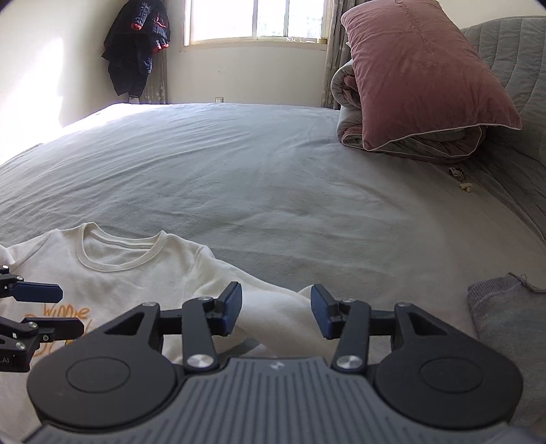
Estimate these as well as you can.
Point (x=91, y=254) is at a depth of 11.4 inches.
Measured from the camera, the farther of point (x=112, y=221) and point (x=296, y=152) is point (x=296, y=152).
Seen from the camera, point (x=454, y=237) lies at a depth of 13.5 inches.
